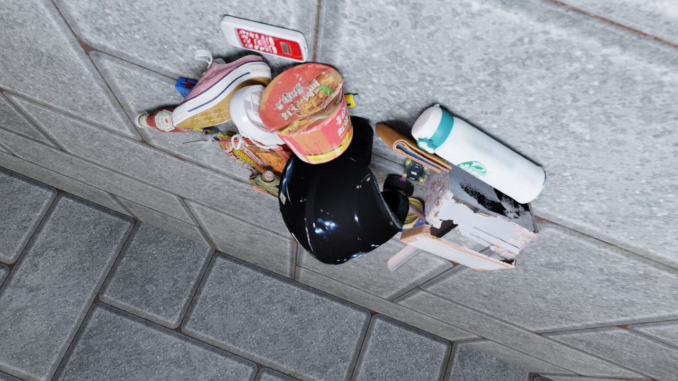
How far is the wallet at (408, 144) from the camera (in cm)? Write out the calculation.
Opposite edges: (375, 128), (449, 171)
Real span parallel to the image plane ≈ 14.3 cm
Span in the image = √((449 - 375)² + (171 - 128)²) = 86 px
Focal length ≈ 490 px
Depth = focal length · real span / span in the image = 490 · 14.3 / 86 = 81.5 cm
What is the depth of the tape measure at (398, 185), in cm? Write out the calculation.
Opposite edges: (383, 182), (414, 189)
Real span parallel to the image plane ≈ 6.6 cm
Span in the image = √((414 - 383)² + (189 - 182)²) = 32 px
Depth = focal length · real span / span in the image = 490 · 6.6 / 32 = 101.1 cm
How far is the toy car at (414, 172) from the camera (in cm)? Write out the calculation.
Opposite edges: (404, 167), (425, 174)
Real span parallel to the image plane ≈ 4.3 cm
Span in the image = √((425 - 404)² + (174 - 167)²) = 22 px
Depth = focal length · real span / span in the image = 490 · 4.3 / 22 = 95.8 cm
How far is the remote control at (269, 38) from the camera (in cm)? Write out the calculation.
Opposite edges: (221, 28), (307, 48)
Real span parallel to the image plane ≈ 13.3 cm
Span in the image = √((307 - 221)² + (48 - 28)²) = 88 px
Depth = focal length · real span / span in the image = 490 · 13.3 / 88 = 74.1 cm
